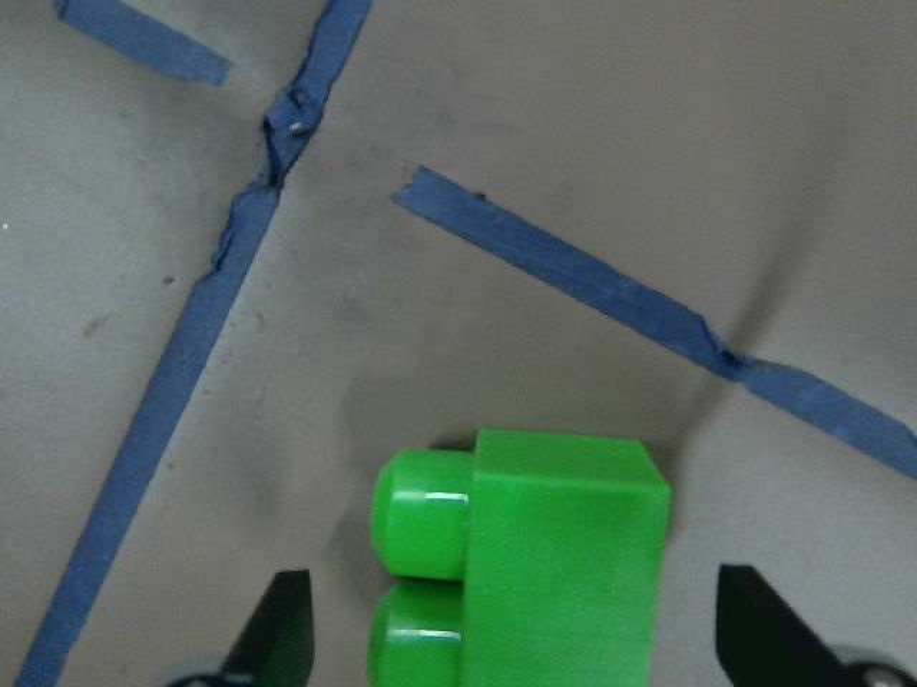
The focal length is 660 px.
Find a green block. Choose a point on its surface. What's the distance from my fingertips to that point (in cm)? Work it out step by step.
Where the fingertips would meet: pixel (512, 587), depth ≈ 16.0 cm
Green block: pixel (546, 523), depth ≈ 12.4 cm
Forward = object depth − fingertip depth = 12.4 − 16.0 = -3.6 cm
Right of the fingertips ≈ 0.4 cm
Down from the fingertips ≈ -2.6 cm
Distance = √(forward² + right² + down²) = √((-3.6)² + 0.4² + (-2.6)²) = 4.5 cm
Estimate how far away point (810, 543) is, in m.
0.155
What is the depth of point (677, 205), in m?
0.145
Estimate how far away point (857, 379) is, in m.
0.149
